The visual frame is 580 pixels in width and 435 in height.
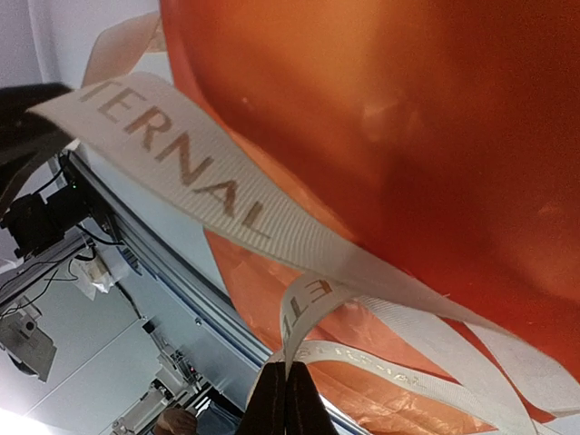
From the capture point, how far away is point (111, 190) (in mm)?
380

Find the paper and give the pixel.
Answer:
(408, 136)

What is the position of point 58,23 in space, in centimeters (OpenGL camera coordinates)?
(-26.3, 22.3, -24.0)

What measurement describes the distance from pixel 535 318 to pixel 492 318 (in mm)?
15

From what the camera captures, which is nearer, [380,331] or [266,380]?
[266,380]

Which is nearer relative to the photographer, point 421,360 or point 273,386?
point 273,386

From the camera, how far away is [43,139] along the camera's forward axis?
6.1 centimetres

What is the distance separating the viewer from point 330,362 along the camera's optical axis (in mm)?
162

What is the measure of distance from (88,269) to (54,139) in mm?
814

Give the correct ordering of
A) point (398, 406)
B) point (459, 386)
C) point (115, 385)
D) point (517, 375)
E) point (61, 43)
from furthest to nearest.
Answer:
point (115, 385)
point (61, 43)
point (398, 406)
point (459, 386)
point (517, 375)

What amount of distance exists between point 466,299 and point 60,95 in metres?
0.13

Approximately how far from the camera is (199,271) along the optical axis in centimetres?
31.3

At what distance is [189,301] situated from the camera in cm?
35.6

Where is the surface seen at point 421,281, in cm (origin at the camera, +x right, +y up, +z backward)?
(4.2, -2.1, -9.3)

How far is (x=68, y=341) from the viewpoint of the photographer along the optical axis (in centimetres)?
125.7

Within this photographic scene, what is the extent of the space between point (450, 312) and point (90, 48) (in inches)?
12.84

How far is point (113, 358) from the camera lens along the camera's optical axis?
151.8 cm

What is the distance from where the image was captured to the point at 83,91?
69mm
